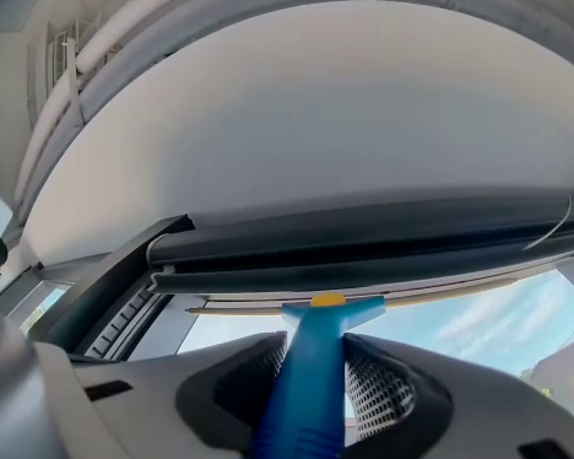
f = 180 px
Tell me the distance from the viewpoint to the squeegee near (x=303, y=405). Measure in m. No need to be exact.
Answer: 0.06
How far does the camera sit from the point at (x=377, y=393) (m)? No need to be exact.
Answer: 0.06
Do you think the point at (x=242, y=119) or the point at (x=272, y=285) is closer to the camera?
Answer: point at (x=272, y=285)
Has the point at (x=296, y=174) got more than 0.11 m of space between it and the camera? Write 1 for yes and 0 for no.
Answer: 1
What distance separates the squeegee near (x=303, y=405) from the point at (x=377, y=393) (m)? No need to be exact.
Answer: 0.03
Is it the point at (x=177, y=308) or the point at (x=158, y=336) that's farther from the camera?
Answer: point at (x=177, y=308)
Has the point at (x=422, y=365) got more than 0.02 m of space between it and the camera? Write 1 for yes and 0 for no.
Answer: 1
